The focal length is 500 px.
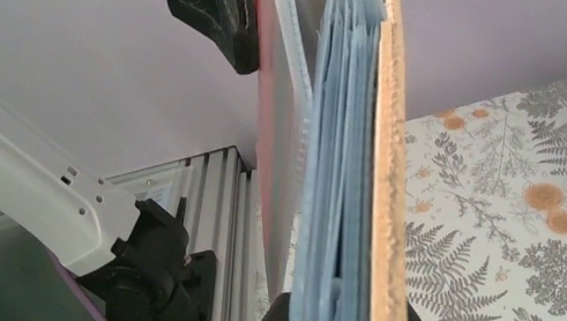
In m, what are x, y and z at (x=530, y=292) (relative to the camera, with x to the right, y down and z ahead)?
(0.226, 0.121, 0.434)

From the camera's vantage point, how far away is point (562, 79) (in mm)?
701

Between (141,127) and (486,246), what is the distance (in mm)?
503

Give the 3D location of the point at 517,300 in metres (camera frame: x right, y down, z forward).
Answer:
(0.212, 0.127, 0.432)

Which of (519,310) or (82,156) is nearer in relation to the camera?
(519,310)

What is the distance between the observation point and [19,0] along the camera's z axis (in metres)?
0.63

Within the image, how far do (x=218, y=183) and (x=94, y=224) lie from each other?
0.31 meters

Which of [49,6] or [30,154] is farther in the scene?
[49,6]

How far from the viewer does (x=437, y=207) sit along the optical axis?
1.804 feet

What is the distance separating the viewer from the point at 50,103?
2.358 ft

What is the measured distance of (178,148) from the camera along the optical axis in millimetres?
769

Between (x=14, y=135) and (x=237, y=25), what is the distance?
0.32 metres

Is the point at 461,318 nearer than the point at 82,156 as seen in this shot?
Yes

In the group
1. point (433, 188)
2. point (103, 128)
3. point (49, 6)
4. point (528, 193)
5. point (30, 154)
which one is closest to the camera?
point (30, 154)

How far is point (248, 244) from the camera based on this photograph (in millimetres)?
605

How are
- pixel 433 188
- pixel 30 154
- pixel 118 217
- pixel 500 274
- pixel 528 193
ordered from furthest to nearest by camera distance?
pixel 433 188 → pixel 528 193 → pixel 500 274 → pixel 118 217 → pixel 30 154

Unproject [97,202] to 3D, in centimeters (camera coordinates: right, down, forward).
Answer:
(-14.4, 3.3, 40.8)

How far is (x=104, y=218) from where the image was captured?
0.41m

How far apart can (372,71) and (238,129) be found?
69.0cm

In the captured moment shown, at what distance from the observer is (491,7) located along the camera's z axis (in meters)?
0.63

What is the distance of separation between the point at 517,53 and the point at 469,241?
33.0 cm

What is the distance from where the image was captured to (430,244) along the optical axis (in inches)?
20.21

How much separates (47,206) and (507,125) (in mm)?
525
